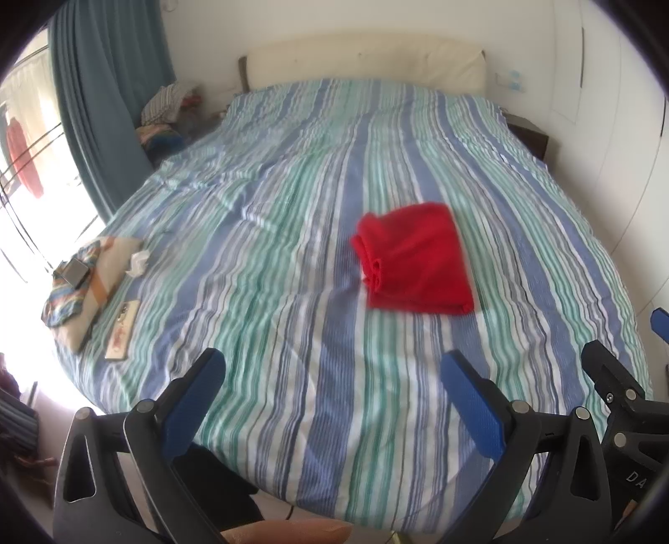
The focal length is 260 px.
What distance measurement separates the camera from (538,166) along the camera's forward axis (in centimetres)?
67.5

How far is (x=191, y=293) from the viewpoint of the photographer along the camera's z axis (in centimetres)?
46.1

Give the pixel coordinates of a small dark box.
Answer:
(76, 273)

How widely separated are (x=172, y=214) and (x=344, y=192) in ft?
1.750

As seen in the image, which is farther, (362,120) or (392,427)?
(362,120)

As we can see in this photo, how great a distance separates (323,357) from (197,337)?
0.722 ft

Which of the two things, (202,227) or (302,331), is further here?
(202,227)

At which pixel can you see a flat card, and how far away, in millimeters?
(122, 330), 415 millimeters

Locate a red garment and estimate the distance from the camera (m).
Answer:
(414,258), 0.429 m

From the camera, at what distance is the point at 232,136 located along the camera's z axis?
1.148 m

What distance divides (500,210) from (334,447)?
613 mm

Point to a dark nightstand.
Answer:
(531, 137)

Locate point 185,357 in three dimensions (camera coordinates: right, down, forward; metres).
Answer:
(-0.242, 0.134, 0.366)

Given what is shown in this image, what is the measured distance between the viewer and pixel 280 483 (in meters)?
0.236

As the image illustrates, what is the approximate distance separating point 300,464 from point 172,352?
0.281 meters

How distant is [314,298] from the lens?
0.426 m

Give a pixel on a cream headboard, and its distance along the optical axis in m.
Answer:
(368, 57), 1.178 m

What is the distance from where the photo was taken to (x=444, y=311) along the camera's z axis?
1.229 ft

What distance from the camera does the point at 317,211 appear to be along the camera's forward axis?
0.586 meters

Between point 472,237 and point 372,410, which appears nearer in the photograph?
point 372,410

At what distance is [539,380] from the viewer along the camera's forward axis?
283mm

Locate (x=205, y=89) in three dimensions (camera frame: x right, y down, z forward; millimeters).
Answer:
(-1044, -1556, 1548)

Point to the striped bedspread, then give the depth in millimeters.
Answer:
[271, 272], 473 millimeters
